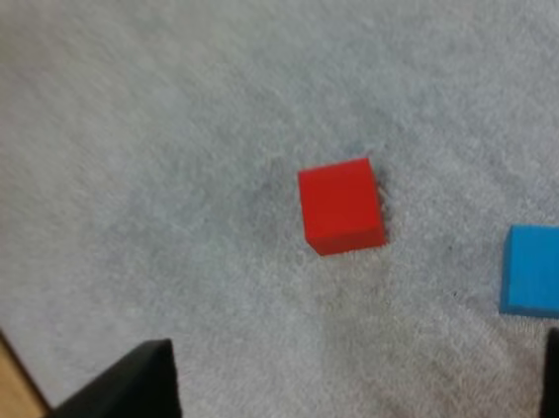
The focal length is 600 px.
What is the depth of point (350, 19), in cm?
36.2
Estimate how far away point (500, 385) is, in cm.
29.5
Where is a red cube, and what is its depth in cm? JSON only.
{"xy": [341, 207], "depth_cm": 29.5}
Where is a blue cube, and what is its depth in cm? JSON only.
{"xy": [551, 270], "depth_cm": 26.9}
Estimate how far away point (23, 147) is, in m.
0.387
